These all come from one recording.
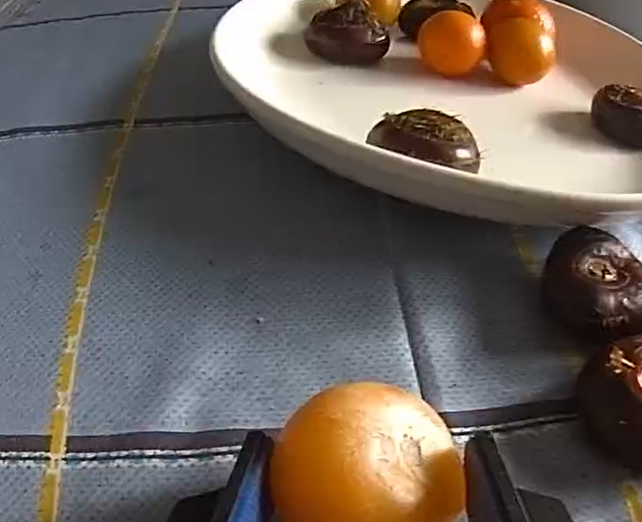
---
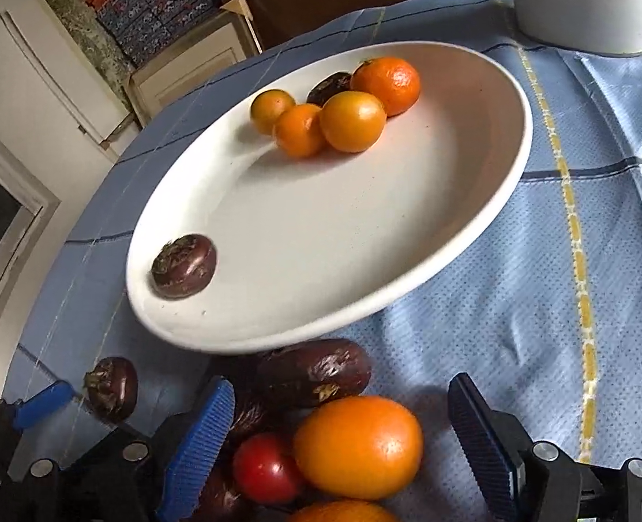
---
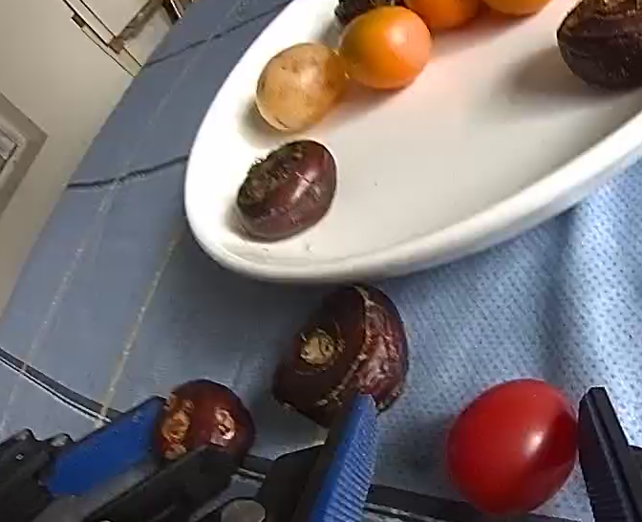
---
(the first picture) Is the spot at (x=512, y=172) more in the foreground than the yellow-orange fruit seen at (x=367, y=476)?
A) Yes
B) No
B

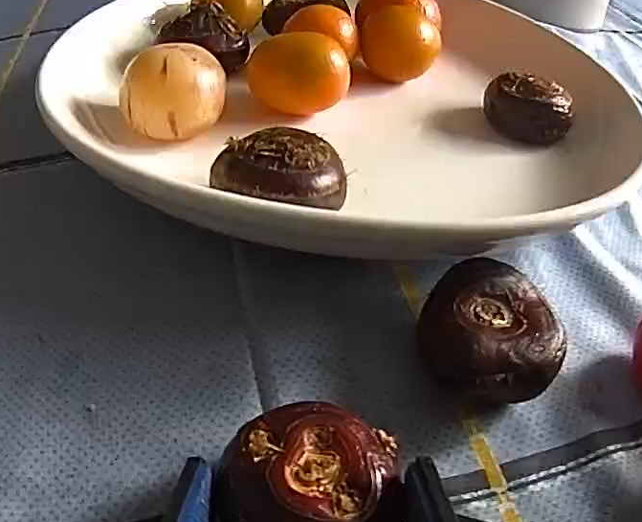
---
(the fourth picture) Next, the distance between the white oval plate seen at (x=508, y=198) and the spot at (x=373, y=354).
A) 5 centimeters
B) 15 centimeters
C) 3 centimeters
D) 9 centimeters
D

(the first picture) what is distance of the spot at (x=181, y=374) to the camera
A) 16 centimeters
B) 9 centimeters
A

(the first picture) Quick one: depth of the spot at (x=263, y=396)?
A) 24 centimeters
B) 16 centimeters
B

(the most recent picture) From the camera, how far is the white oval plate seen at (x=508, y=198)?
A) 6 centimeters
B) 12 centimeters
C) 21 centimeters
C

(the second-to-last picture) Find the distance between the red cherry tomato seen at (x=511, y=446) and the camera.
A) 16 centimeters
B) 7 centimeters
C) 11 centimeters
C

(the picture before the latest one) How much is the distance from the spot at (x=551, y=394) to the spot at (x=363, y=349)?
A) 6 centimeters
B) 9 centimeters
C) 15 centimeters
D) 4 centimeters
A

